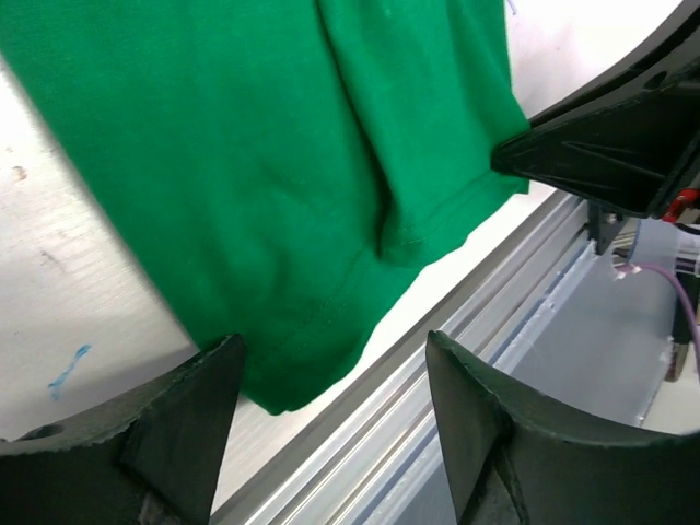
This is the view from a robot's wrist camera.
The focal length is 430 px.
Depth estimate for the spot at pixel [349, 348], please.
17.9 centimeters

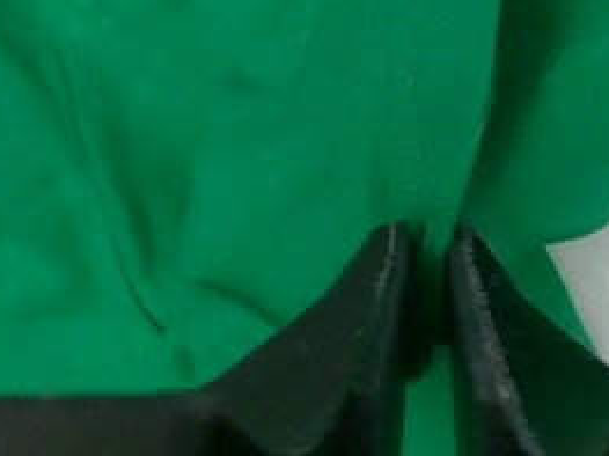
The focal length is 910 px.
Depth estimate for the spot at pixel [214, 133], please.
19.9 centimeters

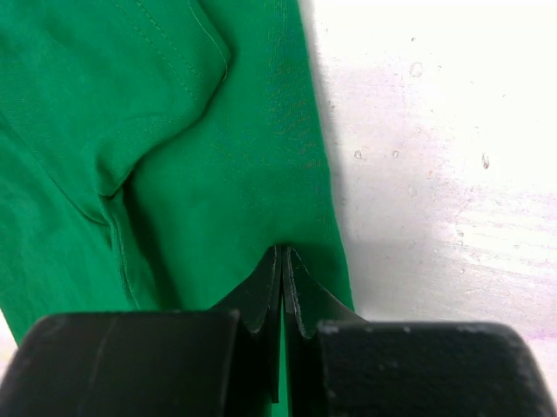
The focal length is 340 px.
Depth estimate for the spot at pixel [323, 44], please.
12.1 centimeters

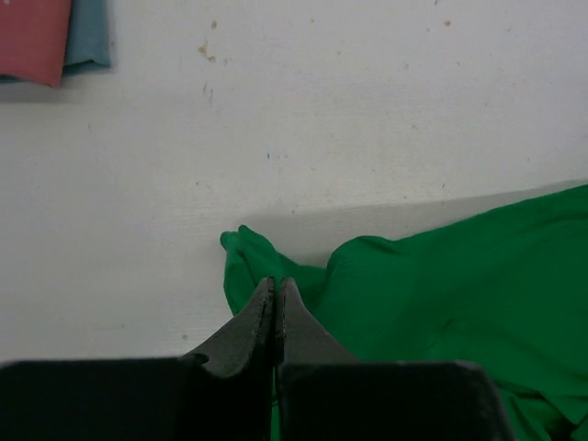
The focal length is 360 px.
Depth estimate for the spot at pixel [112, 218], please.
35.6 centimeters

